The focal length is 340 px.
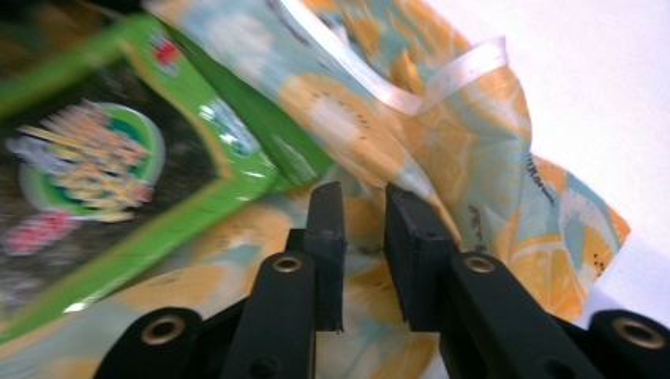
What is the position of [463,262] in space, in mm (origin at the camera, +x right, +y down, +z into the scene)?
(27, 15, 70)

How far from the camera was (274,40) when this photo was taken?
0.135m

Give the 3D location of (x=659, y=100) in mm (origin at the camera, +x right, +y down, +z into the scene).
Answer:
(166, -45, 174)

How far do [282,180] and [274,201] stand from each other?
1.3 cm

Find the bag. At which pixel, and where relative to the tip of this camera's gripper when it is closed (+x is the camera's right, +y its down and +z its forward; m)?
(476, 158), offset (0.029, -0.015, -0.021)

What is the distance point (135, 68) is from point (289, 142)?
0.080 metres

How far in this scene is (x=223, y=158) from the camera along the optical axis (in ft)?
0.452

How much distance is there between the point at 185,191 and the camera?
0.438 feet

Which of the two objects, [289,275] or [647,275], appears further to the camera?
[647,275]

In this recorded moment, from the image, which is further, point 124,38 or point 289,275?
point 124,38

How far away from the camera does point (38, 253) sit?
12.5 cm

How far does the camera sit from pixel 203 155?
0.139m

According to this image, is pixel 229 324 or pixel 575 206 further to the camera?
pixel 575 206

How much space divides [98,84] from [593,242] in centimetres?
21.4

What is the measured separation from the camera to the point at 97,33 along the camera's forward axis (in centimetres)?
15.7

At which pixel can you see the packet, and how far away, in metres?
[101,180], 0.136 metres

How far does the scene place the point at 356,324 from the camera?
0.096 metres

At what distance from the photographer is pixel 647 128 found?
6.62 inches

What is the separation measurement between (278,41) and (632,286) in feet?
0.580
